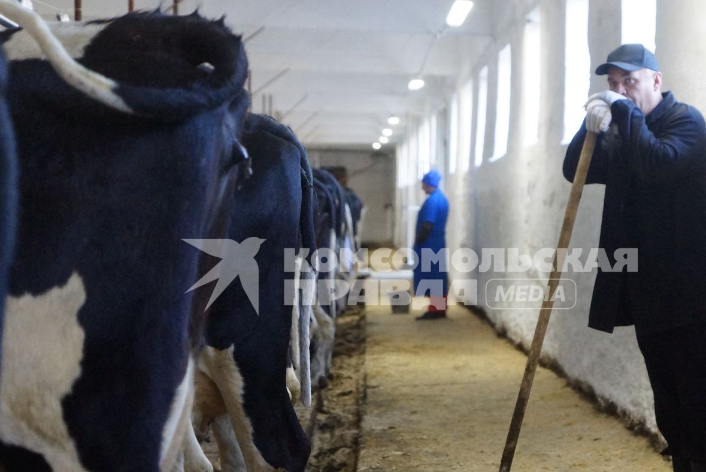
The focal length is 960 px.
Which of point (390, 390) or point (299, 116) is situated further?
point (299, 116)

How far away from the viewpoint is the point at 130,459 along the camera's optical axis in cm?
167

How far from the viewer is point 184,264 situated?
5.78 feet

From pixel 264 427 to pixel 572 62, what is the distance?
597cm

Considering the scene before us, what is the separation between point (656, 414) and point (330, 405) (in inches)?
147

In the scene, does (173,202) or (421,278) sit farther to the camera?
(421,278)

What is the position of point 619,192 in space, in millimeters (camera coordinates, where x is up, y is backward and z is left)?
(182, -3937, -1110)

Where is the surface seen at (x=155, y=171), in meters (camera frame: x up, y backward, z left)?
(0.11, -1.73, 0.35)

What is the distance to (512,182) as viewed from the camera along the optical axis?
1073 cm

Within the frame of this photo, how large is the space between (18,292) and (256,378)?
4.75 ft

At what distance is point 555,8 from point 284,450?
651cm

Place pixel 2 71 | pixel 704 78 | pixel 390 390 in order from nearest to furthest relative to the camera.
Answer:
pixel 2 71, pixel 704 78, pixel 390 390

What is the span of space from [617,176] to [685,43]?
4.81ft

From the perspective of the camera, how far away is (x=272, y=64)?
1578cm

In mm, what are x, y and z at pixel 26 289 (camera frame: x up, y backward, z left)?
(-90, -1637, 547)

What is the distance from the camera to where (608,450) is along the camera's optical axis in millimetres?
5338

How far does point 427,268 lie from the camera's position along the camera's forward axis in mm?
13641

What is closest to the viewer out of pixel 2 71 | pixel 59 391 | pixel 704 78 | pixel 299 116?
pixel 2 71

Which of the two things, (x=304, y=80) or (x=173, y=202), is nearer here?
(x=173, y=202)

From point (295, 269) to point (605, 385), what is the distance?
3718mm

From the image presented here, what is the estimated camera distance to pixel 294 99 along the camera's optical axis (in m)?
22.7

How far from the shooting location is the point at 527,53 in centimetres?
1029

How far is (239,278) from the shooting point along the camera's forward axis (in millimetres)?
2940
